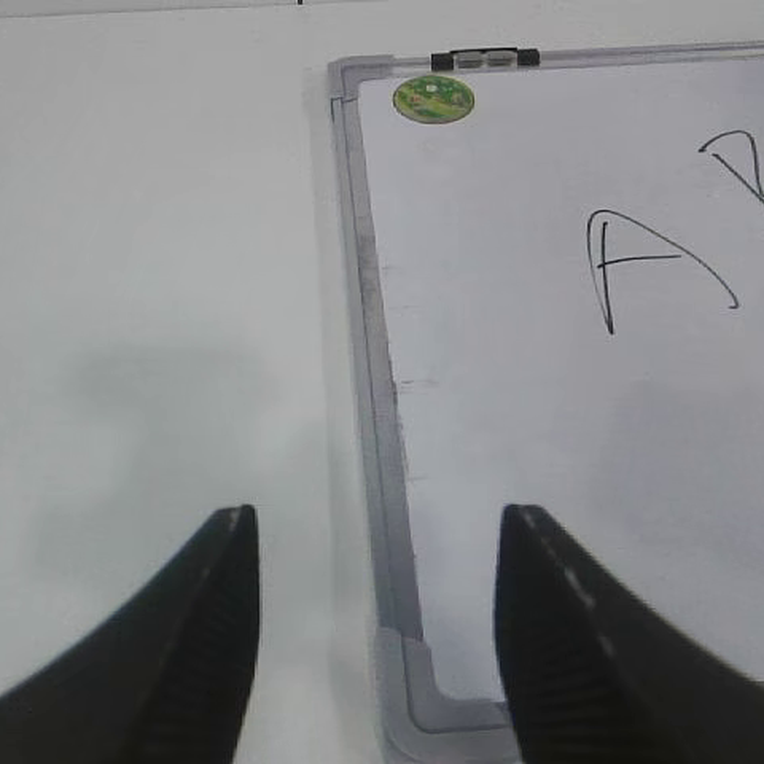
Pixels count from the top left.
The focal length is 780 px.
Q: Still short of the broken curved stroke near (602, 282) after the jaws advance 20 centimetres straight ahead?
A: yes
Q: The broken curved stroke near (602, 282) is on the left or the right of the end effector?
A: right
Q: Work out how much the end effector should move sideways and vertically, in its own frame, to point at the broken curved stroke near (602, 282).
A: right: 12.6 centimetres / down: 4.1 centimetres
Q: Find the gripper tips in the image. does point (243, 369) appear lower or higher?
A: higher
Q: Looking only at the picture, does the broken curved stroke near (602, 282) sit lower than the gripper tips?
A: no
